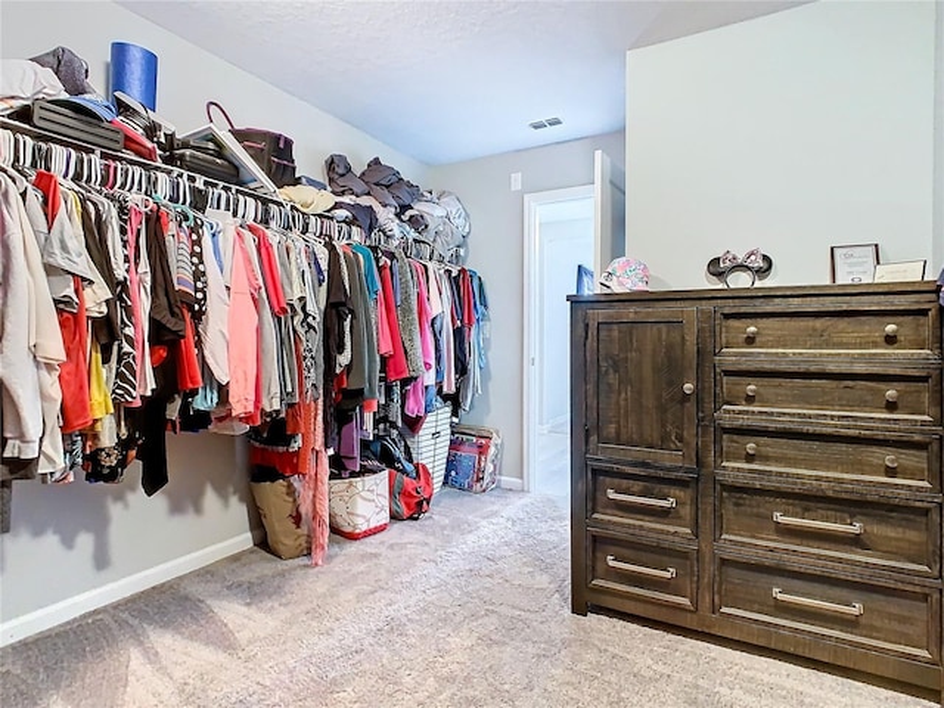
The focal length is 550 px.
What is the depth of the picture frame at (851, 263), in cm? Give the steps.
Edge pixels: (830, 262), (879, 262)
Real size ~ 18.9 cm
Size in pixels = 879 - 830 = 49 px
Distance from the camera = focal length * real size / size in pixels = 550 * 18.9 / 49 = 212.1 cm
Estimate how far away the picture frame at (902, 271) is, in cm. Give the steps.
Edge pixels: (874, 272), (926, 270)
Real size ~ 18.4 cm
Size in pixels = sqrt((926 - 874)**2 + (272 - 270)**2) = 52 px
Distance from the camera = focal length * real size / size in pixels = 550 * 18.4 / 52 = 194.6 cm
